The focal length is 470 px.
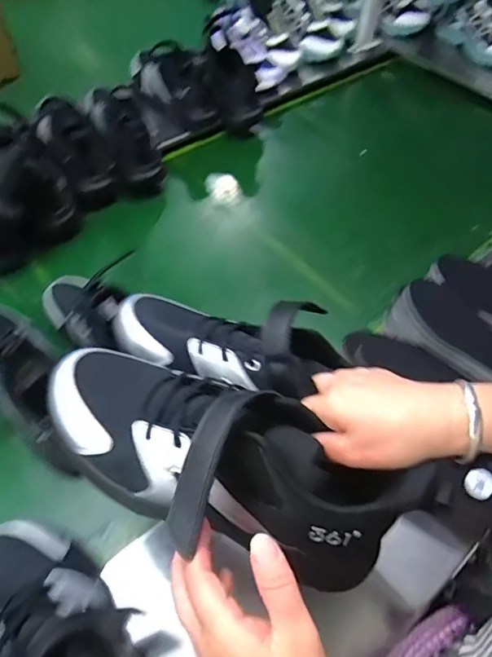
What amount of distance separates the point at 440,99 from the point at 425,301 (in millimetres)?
683

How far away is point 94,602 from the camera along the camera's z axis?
402mm

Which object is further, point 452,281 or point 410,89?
point 410,89

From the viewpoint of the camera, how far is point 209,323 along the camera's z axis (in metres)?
0.425

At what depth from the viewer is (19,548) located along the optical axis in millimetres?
430

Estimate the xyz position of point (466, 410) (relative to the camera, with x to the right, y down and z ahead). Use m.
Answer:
(0.141, 0.052, 0.297)

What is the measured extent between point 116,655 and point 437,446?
31.0 centimetres

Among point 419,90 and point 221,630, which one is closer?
point 221,630

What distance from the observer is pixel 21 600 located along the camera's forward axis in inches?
15.61

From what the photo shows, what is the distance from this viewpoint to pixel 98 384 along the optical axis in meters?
0.358

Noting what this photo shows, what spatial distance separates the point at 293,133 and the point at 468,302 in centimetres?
62.9

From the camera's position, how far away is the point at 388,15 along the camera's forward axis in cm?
108.1

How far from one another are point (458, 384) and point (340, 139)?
0.865 m

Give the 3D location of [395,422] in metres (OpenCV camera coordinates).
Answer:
(0.096, 0.060, 0.299)

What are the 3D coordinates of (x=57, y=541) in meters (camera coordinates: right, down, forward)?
(-0.179, 0.203, 0.443)

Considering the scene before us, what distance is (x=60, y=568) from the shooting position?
416 millimetres

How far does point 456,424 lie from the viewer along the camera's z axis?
0.966ft

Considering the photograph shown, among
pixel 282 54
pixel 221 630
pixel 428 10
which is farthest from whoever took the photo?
pixel 428 10

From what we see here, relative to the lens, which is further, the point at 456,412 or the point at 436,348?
the point at 436,348

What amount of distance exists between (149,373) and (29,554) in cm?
21.6

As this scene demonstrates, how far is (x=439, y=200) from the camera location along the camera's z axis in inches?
42.67

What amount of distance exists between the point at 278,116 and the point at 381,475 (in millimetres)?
901

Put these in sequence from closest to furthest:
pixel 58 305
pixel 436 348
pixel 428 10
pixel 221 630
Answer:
pixel 221 630
pixel 436 348
pixel 58 305
pixel 428 10
